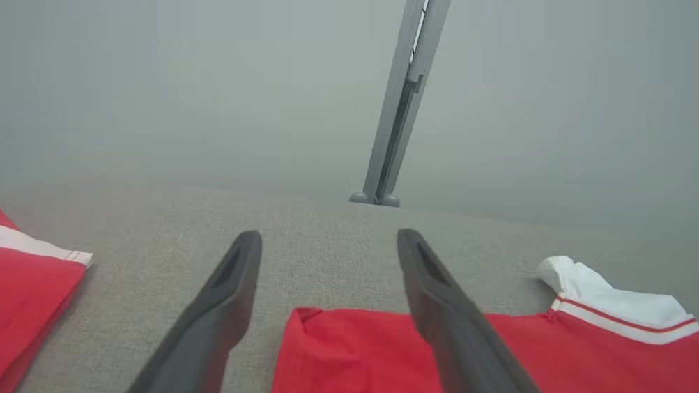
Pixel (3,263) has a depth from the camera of 8.8 inches.
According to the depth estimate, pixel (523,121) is 28.1 inches from the camera.
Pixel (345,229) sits 15.7 inches from the camera.
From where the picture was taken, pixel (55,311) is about 8.6 inches away.
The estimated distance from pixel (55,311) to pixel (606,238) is 27.0 inches.
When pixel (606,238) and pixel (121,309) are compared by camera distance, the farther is pixel (606,238).
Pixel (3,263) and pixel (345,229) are 11.8 inches apart.
